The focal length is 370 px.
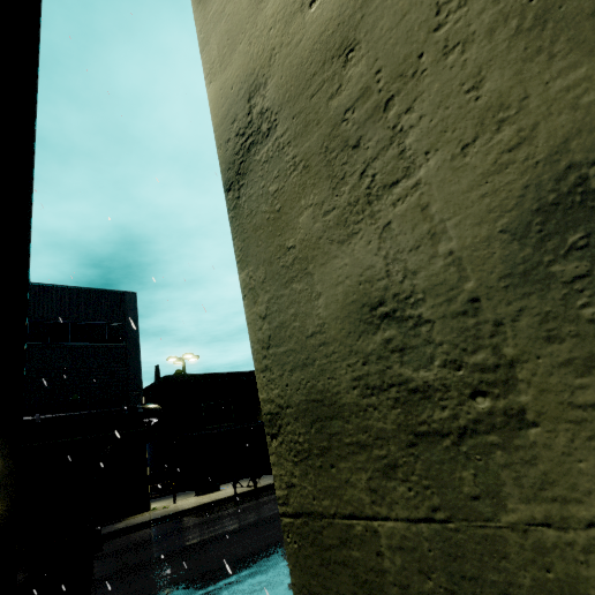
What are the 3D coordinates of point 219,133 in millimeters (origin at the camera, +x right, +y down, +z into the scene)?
(-265, -555, 1238)

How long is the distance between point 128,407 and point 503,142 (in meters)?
25.7

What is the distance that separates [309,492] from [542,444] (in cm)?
48

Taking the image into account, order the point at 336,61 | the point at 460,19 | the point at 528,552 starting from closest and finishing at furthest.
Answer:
the point at 528,552 < the point at 460,19 < the point at 336,61

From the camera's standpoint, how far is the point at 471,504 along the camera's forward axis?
0.56 metres

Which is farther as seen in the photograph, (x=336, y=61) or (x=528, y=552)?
(x=336, y=61)

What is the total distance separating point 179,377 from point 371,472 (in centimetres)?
3913

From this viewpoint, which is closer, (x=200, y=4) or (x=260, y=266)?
(x=260, y=266)

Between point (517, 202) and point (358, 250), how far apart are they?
0.29 metres

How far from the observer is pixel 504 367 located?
0.55 meters

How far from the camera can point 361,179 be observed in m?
0.77

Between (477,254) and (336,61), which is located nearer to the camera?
(477,254)

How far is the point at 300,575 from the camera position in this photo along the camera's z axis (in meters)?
0.80

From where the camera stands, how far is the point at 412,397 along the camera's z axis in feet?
2.13

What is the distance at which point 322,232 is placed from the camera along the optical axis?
84cm

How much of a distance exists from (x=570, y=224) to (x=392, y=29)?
0.52m

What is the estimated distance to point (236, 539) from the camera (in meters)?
12.4

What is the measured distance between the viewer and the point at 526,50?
56cm

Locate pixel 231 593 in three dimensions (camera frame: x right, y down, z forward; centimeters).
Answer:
(-144, 637, 782)

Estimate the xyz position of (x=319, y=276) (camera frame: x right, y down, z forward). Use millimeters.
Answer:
(49, -48, 835)

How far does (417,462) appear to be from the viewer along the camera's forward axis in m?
0.63

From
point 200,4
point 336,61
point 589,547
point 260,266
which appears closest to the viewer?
point 589,547

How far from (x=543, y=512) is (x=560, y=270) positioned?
32 centimetres
